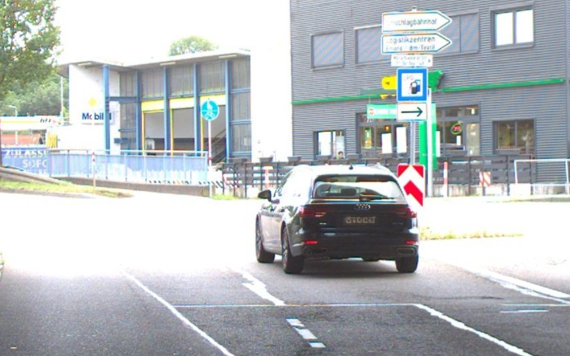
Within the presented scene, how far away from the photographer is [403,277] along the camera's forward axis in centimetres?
2944

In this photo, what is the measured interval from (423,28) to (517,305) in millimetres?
16719

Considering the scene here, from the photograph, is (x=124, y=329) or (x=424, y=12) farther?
(x=424, y=12)

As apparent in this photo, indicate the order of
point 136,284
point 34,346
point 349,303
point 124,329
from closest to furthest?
point 34,346 < point 124,329 < point 349,303 < point 136,284

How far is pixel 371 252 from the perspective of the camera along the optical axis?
2896 centimetres

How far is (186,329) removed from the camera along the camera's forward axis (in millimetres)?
21459

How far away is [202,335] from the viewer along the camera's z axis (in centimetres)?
2069

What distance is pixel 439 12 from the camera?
40.7 meters

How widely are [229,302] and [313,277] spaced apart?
4.77 metres

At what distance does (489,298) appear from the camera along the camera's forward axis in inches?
1009

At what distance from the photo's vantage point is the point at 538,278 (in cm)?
2943

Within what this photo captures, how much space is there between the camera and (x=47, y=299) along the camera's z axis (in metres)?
25.0

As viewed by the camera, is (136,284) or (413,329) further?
(136,284)

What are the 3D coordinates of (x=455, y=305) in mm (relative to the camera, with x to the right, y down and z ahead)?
(1804, 1343, 24208)

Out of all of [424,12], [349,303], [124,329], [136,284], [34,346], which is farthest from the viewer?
[424,12]

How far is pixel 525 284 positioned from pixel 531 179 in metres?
39.9

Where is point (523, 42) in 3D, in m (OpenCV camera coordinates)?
(7.45, -4.23, 71.81)

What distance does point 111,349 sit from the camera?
62.6 feet

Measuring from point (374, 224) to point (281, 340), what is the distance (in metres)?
8.58

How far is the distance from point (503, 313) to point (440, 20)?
17.8 meters

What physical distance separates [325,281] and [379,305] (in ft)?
14.9

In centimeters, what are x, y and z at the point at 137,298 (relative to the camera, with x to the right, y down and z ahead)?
(-163, 133, 2528)
